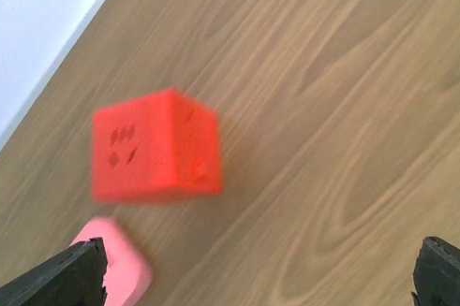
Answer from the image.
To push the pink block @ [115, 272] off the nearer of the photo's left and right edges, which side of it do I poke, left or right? Right.
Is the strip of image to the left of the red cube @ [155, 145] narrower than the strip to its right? Yes.
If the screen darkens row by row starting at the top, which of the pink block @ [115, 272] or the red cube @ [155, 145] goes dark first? The red cube.
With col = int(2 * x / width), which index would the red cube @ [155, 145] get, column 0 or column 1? Column 0.
